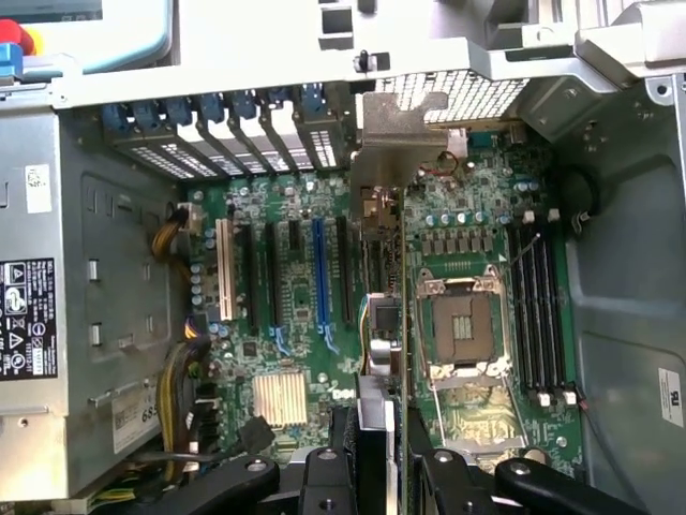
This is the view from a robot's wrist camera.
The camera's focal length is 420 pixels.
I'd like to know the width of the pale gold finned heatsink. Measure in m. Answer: about 0.044 metres
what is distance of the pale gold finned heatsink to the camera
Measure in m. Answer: about 0.359 metres
